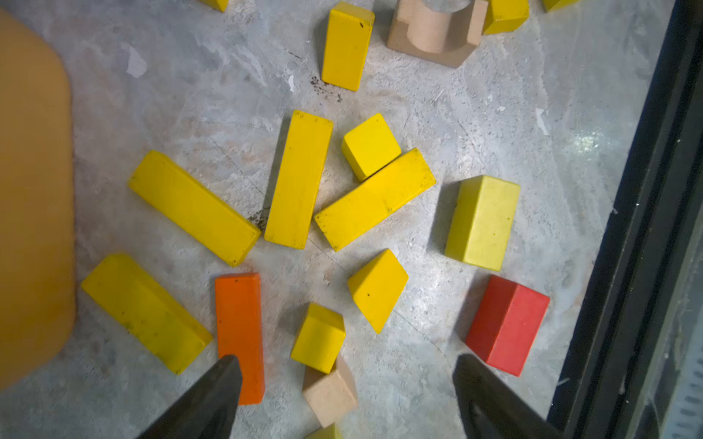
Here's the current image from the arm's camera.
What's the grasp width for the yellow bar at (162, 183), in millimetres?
About 31 millimetres
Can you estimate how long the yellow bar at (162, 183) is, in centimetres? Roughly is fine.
About 9 centimetres
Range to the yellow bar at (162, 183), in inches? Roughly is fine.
About 7 inches
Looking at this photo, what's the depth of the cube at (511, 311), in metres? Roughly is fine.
About 0.18 metres
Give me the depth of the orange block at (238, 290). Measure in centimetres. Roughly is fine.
About 18 centimetres
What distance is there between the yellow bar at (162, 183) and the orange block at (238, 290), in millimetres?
About 87 millimetres
